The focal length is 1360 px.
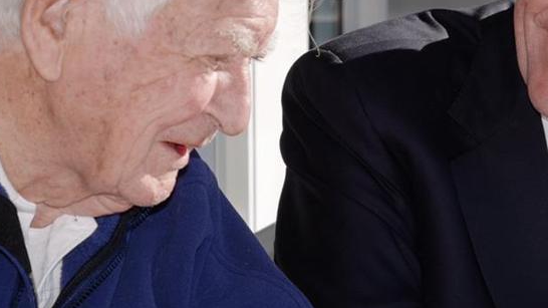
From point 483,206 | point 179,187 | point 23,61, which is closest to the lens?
point 23,61

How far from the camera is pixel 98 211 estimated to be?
54.8 inches

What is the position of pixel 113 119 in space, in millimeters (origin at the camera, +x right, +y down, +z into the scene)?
(-146, -31, 1249)

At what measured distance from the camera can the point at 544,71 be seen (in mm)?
1806

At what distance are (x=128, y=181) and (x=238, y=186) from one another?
193 cm

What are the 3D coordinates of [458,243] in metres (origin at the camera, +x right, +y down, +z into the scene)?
(0.25, 0.12, 1.82)

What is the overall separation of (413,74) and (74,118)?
743 millimetres

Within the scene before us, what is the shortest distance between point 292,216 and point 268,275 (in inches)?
13.3

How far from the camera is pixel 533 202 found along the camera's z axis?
1830 mm

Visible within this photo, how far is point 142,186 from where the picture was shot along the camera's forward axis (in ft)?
4.26

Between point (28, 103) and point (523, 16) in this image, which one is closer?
point (28, 103)

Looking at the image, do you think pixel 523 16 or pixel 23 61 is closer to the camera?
pixel 23 61

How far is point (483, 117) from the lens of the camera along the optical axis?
1.86 m

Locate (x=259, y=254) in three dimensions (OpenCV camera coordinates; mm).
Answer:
(-17, 115, 1567)

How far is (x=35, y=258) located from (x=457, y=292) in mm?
639

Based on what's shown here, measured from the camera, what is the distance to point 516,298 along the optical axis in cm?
181

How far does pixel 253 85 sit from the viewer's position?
318 centimetres

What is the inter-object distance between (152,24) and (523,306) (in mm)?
813

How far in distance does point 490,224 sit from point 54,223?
0.66 m

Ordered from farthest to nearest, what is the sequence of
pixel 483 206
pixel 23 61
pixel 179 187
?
pixel 483 206
pixel 179 187
pixel 23 61

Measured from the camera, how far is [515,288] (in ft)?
5.95

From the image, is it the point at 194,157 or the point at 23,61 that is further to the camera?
the point at 194,157

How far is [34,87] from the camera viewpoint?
1.25 m
